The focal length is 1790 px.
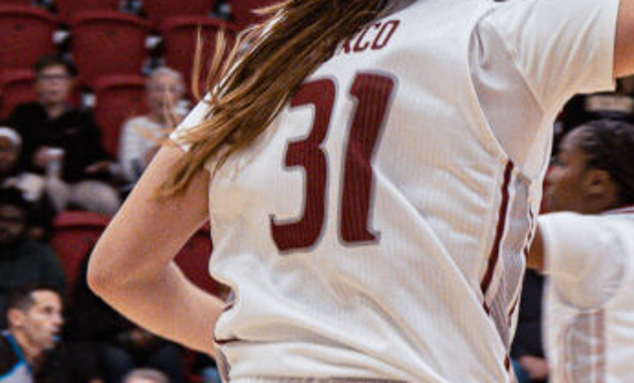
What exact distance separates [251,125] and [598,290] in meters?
2.40

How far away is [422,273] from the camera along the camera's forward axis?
6.97ft

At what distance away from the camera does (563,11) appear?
81.3 inches

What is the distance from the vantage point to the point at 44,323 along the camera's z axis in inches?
262

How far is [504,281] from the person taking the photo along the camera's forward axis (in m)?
2.19

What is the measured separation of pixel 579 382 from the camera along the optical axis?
4594 millimetres

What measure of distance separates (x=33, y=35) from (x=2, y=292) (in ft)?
13.9

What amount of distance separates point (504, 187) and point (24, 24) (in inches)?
401

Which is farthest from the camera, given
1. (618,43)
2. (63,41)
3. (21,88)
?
(63,41)

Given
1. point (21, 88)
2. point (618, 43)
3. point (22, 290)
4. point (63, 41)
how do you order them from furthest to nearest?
point (63, 41) → point (21, 88) → point (22, 290) → point (618, 43)

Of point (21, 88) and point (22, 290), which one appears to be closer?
point (22, 290)

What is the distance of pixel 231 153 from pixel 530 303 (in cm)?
635

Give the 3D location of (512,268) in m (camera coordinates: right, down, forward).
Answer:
(0.24, 0.09, 2.20)

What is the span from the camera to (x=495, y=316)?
220 centimetres

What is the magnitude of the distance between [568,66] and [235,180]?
453mm

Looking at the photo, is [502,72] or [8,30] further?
[8,30]

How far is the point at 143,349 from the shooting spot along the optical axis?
26.7 ft

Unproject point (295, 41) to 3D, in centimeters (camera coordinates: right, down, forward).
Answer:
(-3, -19, 225)

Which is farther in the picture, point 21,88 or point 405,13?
point 21,88

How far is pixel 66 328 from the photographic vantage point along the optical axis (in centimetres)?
813

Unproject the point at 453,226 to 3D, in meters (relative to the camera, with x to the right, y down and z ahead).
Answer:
(0.16, 0.04, 2.13)

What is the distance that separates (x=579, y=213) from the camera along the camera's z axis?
474 centimetres

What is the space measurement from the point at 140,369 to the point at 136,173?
187cm
